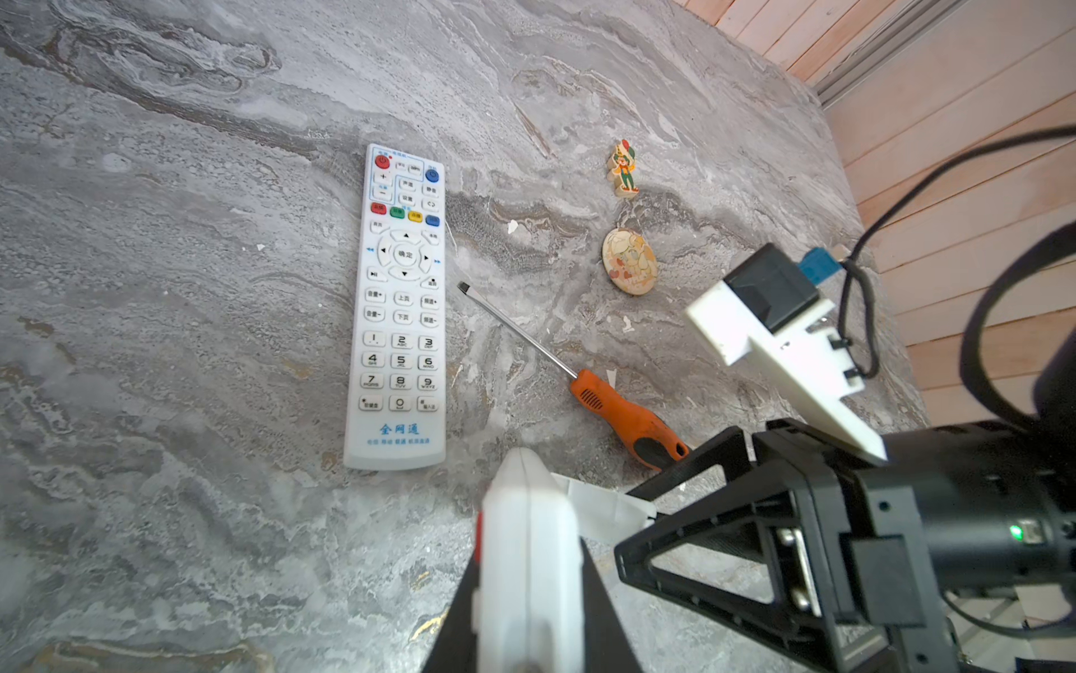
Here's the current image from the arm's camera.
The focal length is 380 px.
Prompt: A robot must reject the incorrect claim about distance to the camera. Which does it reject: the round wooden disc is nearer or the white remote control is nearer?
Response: the round wooden disc is nearer

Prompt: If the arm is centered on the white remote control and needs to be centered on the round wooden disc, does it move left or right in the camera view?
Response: right

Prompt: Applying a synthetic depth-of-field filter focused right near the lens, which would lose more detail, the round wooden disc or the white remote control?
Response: the round wooden disc

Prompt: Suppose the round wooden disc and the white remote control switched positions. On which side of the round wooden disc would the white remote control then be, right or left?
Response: right

